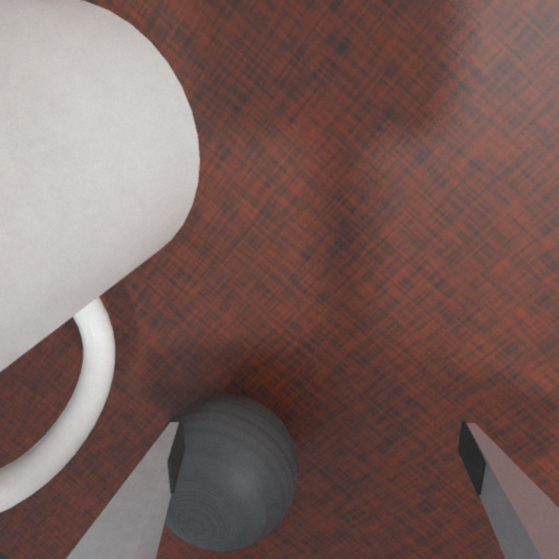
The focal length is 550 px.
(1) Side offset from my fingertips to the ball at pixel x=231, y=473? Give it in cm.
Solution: 2.6cm to the left.
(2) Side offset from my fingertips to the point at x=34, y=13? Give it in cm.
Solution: 6.9cm to the left.
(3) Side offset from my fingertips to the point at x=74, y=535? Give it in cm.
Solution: 11.3cm to the left.
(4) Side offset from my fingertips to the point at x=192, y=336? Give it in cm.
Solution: 4.4cm to the left.
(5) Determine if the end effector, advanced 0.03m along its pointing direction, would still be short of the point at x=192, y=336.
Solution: Yes.
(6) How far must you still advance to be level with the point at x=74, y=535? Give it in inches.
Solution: ~3.0in.
